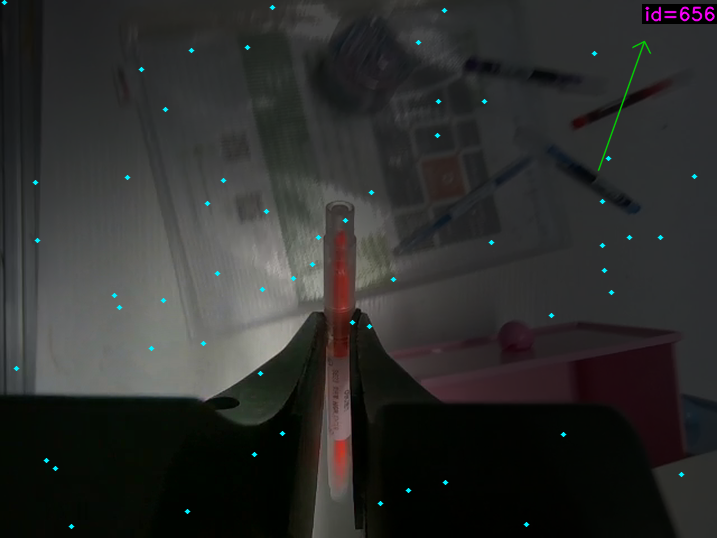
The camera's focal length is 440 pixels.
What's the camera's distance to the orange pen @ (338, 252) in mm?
131
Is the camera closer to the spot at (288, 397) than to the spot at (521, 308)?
yes
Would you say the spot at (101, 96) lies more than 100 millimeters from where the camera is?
yes
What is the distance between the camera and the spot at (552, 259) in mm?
388
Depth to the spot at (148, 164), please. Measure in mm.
309
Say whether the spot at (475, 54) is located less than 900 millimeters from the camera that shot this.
yes
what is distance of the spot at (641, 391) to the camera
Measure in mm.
251
